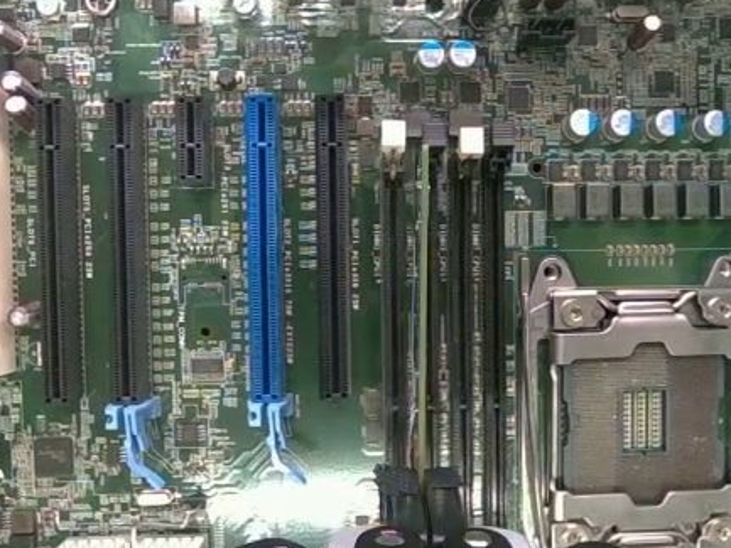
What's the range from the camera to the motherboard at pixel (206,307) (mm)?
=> approx. 205 millimeters
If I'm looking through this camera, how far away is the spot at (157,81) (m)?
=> approx. 0.204 meters
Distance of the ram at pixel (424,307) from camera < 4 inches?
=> no
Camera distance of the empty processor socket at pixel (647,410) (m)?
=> approx. 0.203 meters
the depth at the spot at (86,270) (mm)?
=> approx. 205 millimeters
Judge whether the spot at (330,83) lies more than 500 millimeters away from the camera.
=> no
